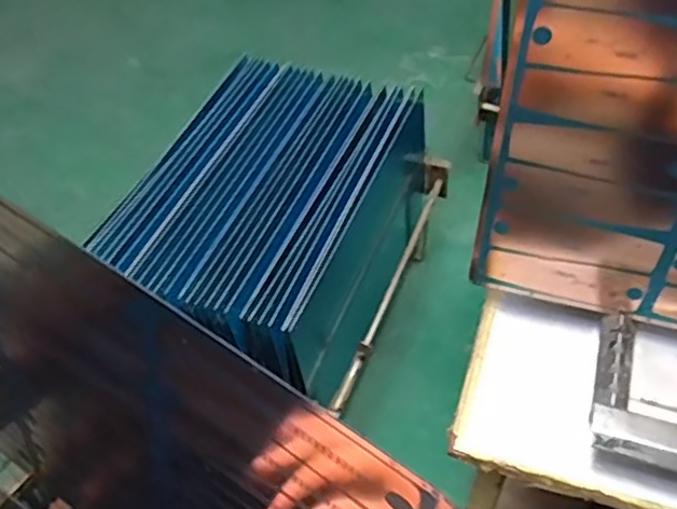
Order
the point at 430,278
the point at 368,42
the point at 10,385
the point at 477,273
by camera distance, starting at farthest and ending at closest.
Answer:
the point at 368,42, the point at 430,278, the point at 10,385, the point at 477,273

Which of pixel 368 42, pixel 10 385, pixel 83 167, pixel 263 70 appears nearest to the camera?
pixel 10 385

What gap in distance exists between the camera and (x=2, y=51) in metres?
1.79

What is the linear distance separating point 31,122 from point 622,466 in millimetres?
1529

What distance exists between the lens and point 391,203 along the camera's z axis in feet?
3.85

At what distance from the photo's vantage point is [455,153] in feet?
4.31

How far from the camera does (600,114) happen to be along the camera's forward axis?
546mm

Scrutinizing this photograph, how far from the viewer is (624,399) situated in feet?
1.78

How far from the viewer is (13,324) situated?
688 millimetres

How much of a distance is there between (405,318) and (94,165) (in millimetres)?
783

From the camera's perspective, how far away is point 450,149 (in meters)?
1.32

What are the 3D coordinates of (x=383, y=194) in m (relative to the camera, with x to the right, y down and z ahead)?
(0.076, -0.101, 1.159)

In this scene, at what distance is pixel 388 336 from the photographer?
124.9cm

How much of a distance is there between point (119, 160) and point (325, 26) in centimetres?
66.2

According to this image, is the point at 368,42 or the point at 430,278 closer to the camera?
the point at 430,278

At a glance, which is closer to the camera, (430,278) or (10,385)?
(10,385)

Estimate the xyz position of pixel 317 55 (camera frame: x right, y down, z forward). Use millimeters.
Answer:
(-56, -525, 1809)

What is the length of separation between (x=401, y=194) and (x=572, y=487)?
0.74 metres

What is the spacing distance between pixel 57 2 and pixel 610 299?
1.74 meters

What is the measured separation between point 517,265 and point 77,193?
1146 millimetres

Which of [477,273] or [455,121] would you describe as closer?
[477,273]

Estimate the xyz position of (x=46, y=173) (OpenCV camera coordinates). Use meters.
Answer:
(-0.649, -0.181, 1.524)

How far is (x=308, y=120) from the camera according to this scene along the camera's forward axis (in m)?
1.02
